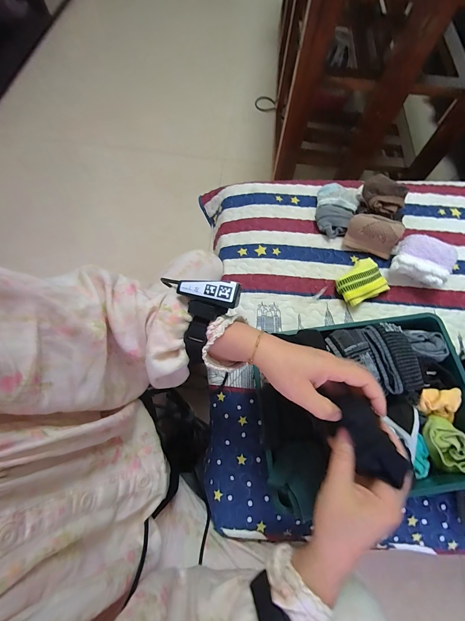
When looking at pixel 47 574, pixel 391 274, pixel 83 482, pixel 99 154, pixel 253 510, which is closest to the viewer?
pixel 47 574

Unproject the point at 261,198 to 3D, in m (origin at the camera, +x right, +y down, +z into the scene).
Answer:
(0.068, -0.262, 0.637)

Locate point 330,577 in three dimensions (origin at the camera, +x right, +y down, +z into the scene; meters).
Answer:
(0.087, 0.237, 0.242)

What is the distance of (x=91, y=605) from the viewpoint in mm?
217

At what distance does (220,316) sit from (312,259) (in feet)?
1.09

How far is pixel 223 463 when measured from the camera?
17.53 inches

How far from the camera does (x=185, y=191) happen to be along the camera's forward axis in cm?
145.7

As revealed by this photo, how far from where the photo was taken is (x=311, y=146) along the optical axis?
1013mm

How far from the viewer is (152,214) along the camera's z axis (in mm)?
1629

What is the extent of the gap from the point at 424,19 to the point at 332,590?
1.07 metres

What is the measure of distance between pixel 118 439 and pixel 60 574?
137mm

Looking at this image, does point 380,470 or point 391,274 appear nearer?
point 380,470

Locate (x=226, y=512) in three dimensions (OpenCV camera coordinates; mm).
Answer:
(-9, 314, 423)

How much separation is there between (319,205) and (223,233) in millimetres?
221

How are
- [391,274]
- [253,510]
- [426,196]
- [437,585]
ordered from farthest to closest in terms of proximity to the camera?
[437,585] → [426,196] → [391,274] → [253,510]

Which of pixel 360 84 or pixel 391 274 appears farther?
pixel 360 84

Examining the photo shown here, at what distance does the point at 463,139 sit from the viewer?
4.007 ft

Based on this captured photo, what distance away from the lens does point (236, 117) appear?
1.52 m

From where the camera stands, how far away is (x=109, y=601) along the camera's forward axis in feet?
0.77

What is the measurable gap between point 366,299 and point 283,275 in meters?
0.17

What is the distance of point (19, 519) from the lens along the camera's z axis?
0.21 m

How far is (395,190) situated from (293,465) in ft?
1.75

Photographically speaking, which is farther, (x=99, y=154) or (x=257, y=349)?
(x=99, y=154)
